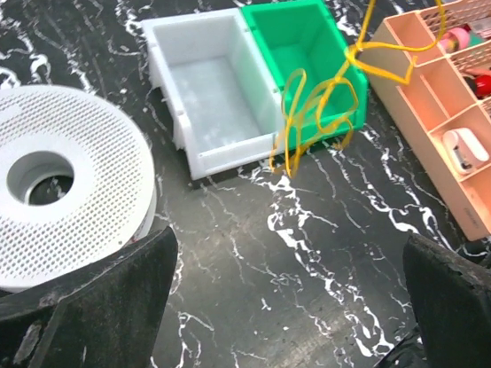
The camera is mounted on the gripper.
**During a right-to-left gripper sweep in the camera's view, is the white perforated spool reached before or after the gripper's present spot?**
After

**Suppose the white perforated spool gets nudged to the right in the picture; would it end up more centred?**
Yes

